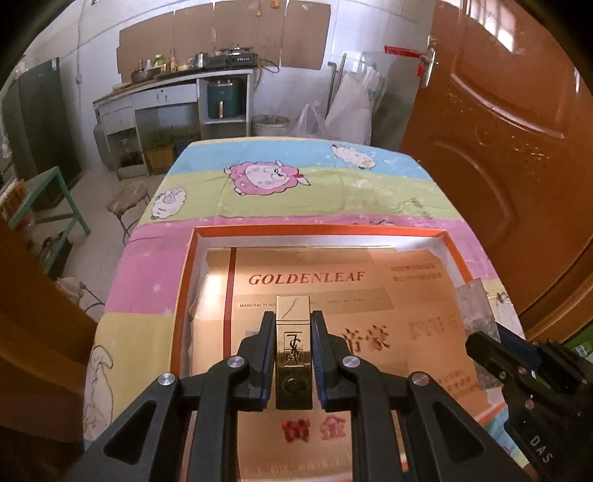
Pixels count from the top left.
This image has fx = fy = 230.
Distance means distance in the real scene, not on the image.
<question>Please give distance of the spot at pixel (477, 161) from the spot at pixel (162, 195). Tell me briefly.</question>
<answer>About 79.7 cm, straight-line.</answer>
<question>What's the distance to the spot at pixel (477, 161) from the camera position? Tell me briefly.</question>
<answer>47.3 cm from the camera.</answer>
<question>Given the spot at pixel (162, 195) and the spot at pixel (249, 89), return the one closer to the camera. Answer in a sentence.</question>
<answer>The spot at pixel (162, 195) sits closer.</answer>
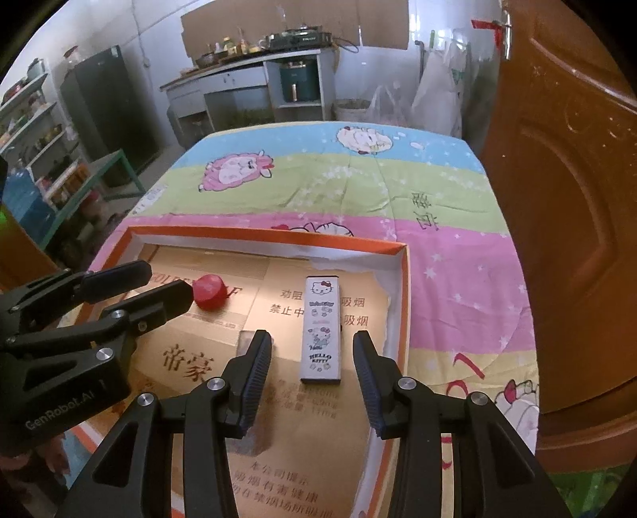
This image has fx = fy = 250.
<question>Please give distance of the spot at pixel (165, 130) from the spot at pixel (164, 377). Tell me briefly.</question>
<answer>About 287.4 cm, straight-line.</answer>
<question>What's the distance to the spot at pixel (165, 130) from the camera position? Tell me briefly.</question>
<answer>198.6 cm from the camera.</answer>
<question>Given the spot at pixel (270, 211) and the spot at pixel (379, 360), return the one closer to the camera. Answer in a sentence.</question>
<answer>The spot at pixel (379, 360) sits closer.</answer>
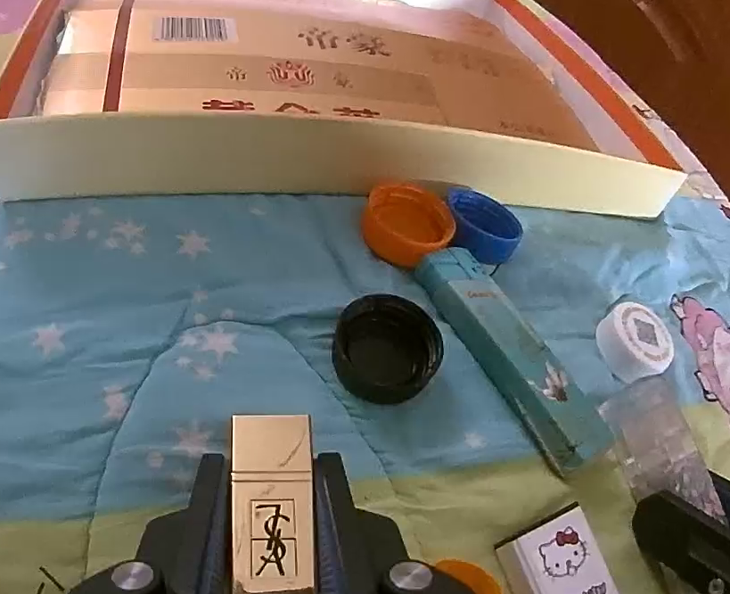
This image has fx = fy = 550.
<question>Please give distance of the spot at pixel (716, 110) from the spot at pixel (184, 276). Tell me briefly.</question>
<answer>About 68.8 cm, straight-line.</answer>
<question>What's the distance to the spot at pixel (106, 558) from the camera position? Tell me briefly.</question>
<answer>10.1 cm from the camera.</answer>
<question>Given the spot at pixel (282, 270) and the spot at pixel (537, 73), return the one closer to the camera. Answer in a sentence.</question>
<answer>The spot at pixel (282, 270) sits closer.</answer>
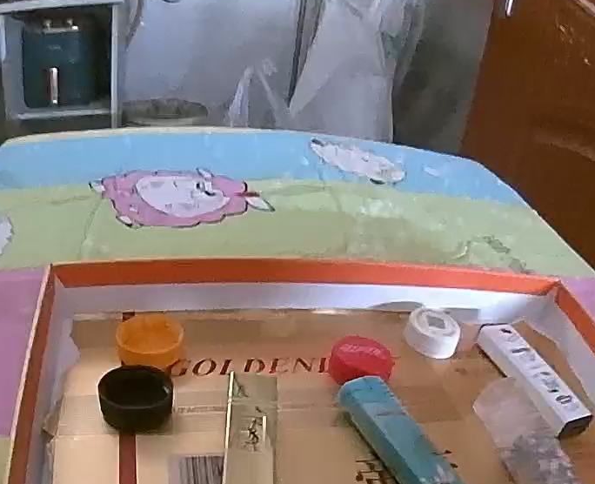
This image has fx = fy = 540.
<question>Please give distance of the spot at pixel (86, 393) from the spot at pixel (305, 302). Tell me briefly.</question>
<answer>About 12.5 cm, straight-line.</answer>
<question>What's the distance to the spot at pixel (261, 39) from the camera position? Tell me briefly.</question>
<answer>191.8 cm from the camera.</answer>
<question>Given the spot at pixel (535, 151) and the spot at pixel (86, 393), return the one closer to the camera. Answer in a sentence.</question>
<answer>The spot at pixel (86, 393) sits closer.</answer>
